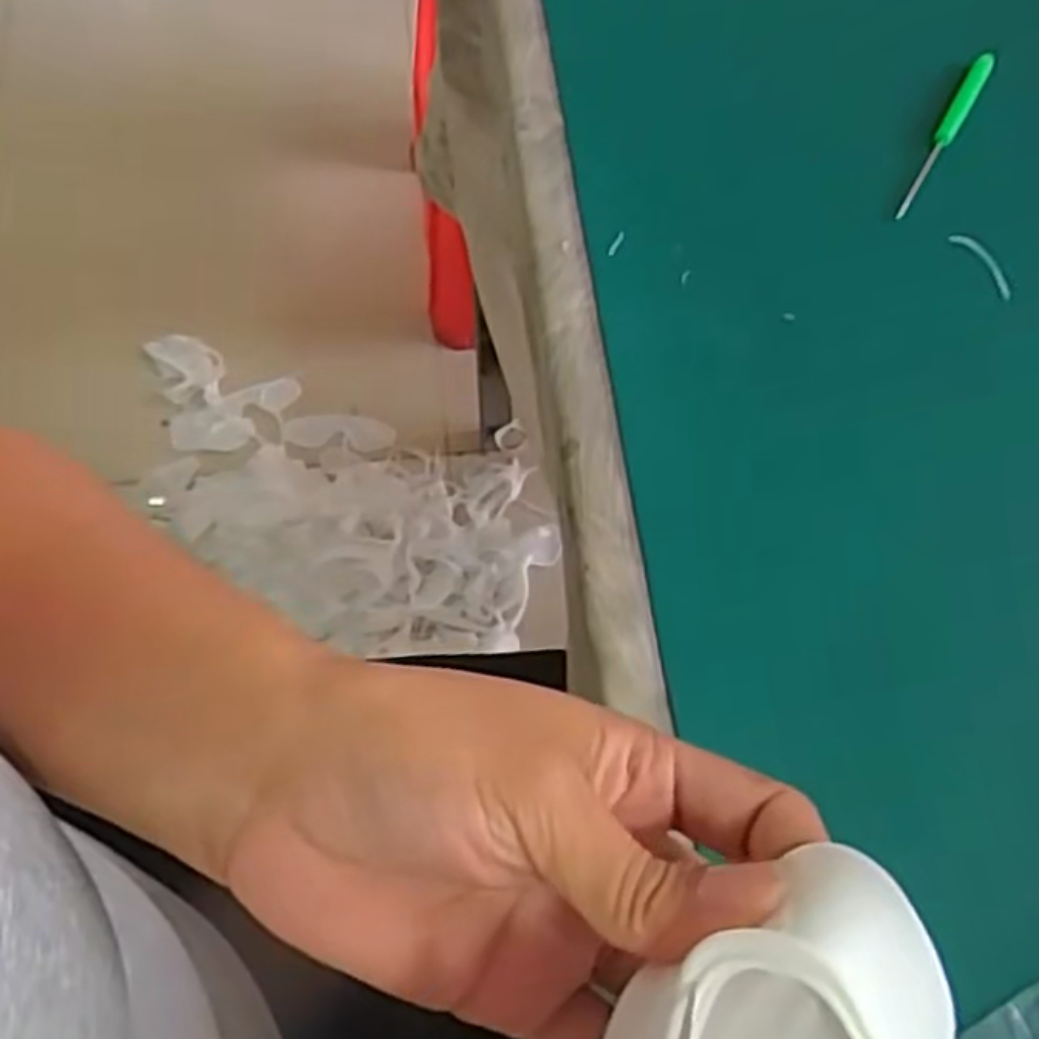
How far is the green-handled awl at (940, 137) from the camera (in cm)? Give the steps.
Edges: (990, 51), (897, 221)
True span ~ 8.9 cm
Span in the image = sqrt((990 - 897)**2 + (221 - 51)**2) = 194 px
Focal length ~ 1070 px
Depth = focal length * true span / span in the image = 1070 * 8.9 / 194 = 49.1 cm
